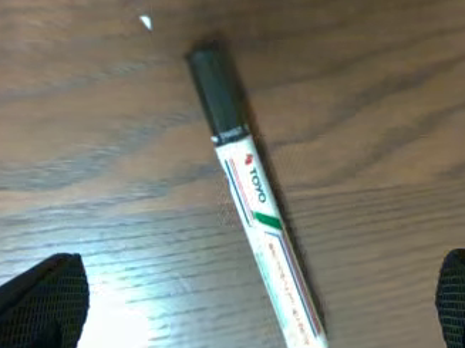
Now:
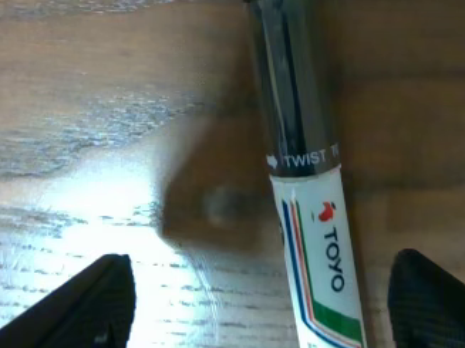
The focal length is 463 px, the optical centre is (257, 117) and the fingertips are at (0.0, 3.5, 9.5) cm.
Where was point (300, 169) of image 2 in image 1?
[230, 139]
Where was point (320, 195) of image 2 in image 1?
[243, 150]
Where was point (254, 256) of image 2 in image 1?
[216, 202]
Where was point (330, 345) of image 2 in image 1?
[265, 234]
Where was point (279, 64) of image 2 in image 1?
[209, 88]
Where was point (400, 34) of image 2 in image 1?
[269, 61]
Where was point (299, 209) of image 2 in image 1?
[233, 161]
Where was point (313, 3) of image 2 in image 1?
[220, 53]
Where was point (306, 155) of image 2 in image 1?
[230, 131]
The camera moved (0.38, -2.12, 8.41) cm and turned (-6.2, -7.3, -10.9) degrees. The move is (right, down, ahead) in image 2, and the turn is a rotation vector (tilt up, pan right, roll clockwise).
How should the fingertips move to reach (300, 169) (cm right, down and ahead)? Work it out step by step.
Same point in image 1: (230, 139)
Lens distortion: small
Corrected for the turn = (230, 139) rotated by (6.2, 7.3, 10.9) degrees = (290, 89)
Disparity in y = 89 − 169 = -80 px
Pixels from centre = 89 − 117 = -28 px
Depth = (focal length × move down − pixels from centre × move ahead) / disparity = (463 × (-2.12) − (-28) × 8.41) / (-80) = (-981.56 − (-235.48)) / (-80) = -746.08 / (-80) = 9.3 cm
Right of the camera = (x − centre x) × depth / focal length = (300 − 257) × 9.3 / 463 = 0.9 cm
Down from the camera = (y − centre y) × depth / focal length = (169 − 117) × 9.3 / 463 = 1.0 cm
From the fingertips = (right, down, depth) − fingertips = (0.9, 1.0, 9.3) − (0.0, 3.5, 9.5) = (0.9, -2.5, -0.2) cm
Between the fingers? no
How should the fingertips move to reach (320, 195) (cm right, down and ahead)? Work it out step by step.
Same point in image 1: (243, 150)
Lens distortion: small
Corrected for the turn = (243, 150) rotated by (6.2, 7.3, 10.9) degrees = (301, 102)
Disparity in y = 102 − 195 = -93 px
Pixels from centre = 102 − 117 = -15 px
Depth = (focal length × move down − pixels from centre × move ahead) / disparity = (463 × (-2.12) − (-15) × 8.41) / (-93) = (-981.56 − (-126.15)) / (-93) = -855.41 / (-93) = 9.2 cm
Right of the camera = (x − centre x) × depth / focal length = (320 − 257) × 9.2 / 463 = 1.3 cm
Down from the camera = (y − centre y) × depth / focal length = (195 − 117) × 9.2 / 463 = 1.5 cm
From the fingertips = (right, down, depth) − fingertips = (1.3, 1.5, 9.2) − (0.0, 3.5, 9.5) = (1.3, -2.0, -0.3) cm
Between the fingers? no
